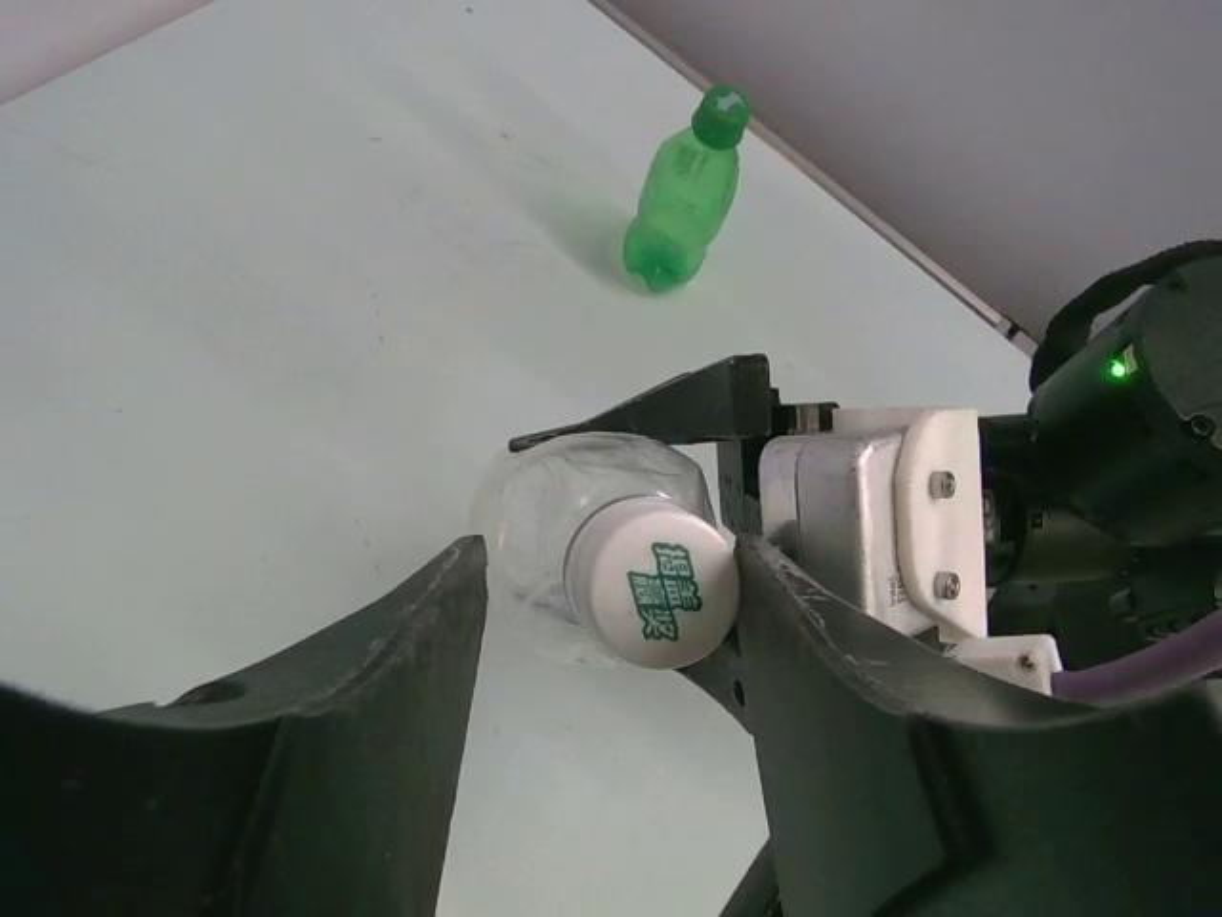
<question>In a depth map from this camera where larger values mean farther, would the white cap at (653, 598) have a smaller value than the green bottle at (682, 197)?</question>
<answer>yes</answer>
<question>Comparing closeness to the camera, which of these claims is accurate: the white cap at (653, 598) is nearer or the green bottle at (682, 197) is nearer?</question>
<answer>the white cap is nearer</answer>
